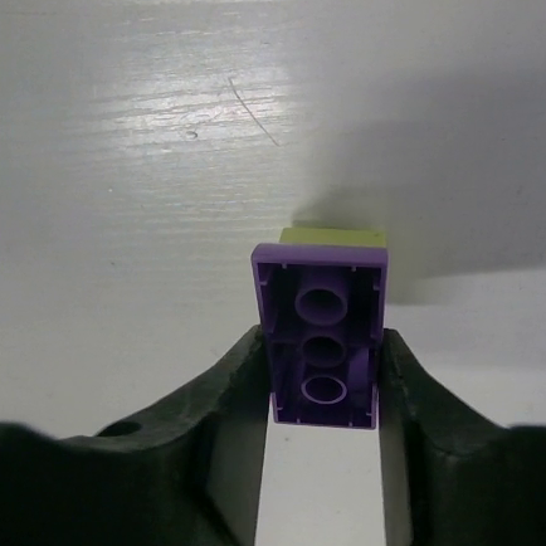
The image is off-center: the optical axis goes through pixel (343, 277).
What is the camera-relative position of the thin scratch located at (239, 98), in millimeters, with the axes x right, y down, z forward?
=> -28, -48, 131
